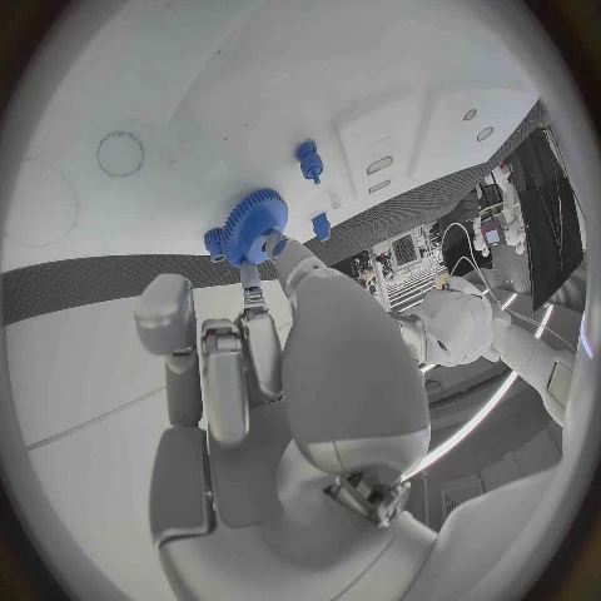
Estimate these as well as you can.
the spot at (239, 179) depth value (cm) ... 10
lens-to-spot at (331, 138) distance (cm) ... 9
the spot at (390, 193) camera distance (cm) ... 19
